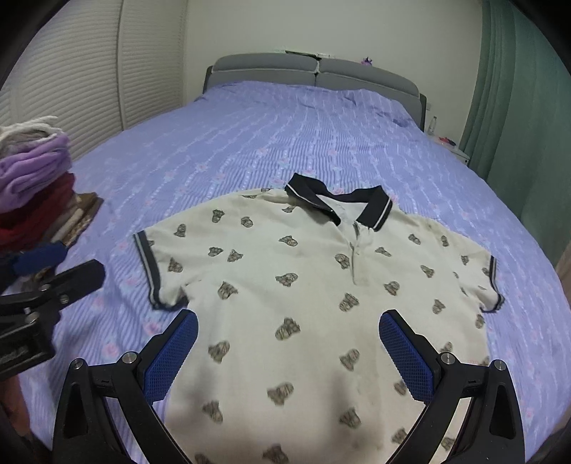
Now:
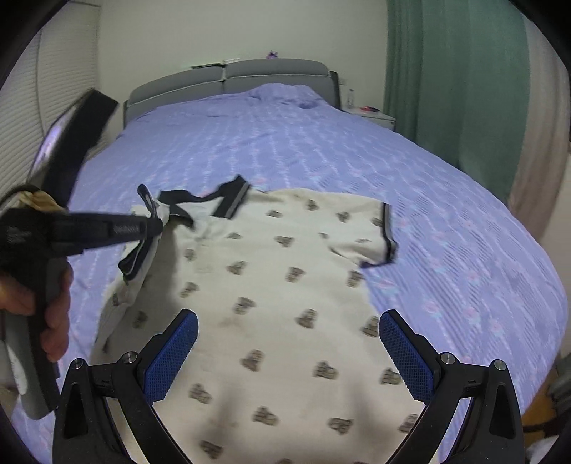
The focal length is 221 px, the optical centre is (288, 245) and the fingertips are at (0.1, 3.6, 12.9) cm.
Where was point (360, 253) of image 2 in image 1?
[479, 298]
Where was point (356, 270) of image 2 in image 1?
[480, 314]
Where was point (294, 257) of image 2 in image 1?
[437, 290]
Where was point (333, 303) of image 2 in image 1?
[464, 340]
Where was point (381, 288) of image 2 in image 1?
[488, 332]
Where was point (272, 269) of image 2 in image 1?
[421, 297]
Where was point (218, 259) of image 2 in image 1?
[373, 273]
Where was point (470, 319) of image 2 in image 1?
[529, 371]
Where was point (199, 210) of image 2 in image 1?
[340, 210]
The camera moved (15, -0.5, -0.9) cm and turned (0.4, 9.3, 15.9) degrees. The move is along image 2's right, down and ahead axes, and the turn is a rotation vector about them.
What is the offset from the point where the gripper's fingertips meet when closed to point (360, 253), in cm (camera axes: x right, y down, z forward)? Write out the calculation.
Match in image 1: (479, 298)
Lens distortion: too large to triangulate
Depth ≈ 26.4 cm
Right of the camera ≈ 9.0 cm
Down from the camera ≈ 1.0 cm
Offset = (right, down, depth) − fingertips = (9.0, 1.0, 26.4) − (0.1, 3.6, 12.9) = (8.9, -2.6, 13.5) cm
If I closed now, would that point be between the fingertips? no
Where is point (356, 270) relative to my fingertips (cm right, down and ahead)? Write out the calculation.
Match in image 1: (480, 314)
Lens distortion: too large to triangulate
Depth ≈ 23.9 cm
Right of the camera ≈ 7.6 cm
Down from the camera ≈ 2.8 cm
Offset = (right, down, depth) − fingertips = (7.6, 2.8, 23.9) − (0.1, 3.6, 12.9) = (7.5, -0.8, 11.0) cm
If I closed now, would that point be between the fingertips? no
